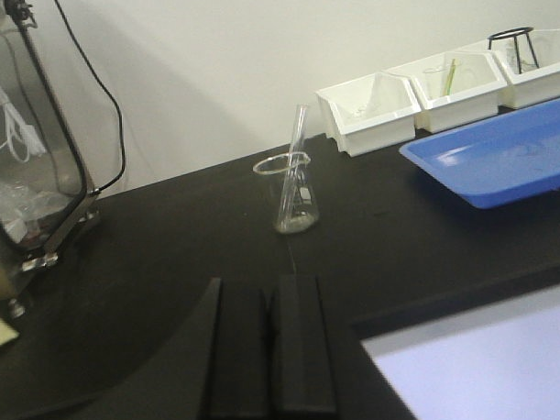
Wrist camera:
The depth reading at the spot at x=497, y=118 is seventy-five centimetres.
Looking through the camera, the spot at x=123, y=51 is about one hundred three centimetres away.
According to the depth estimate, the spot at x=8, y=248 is sixty-two centimetres from the camera.
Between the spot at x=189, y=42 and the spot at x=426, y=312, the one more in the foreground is the spot at x=426, y=312.
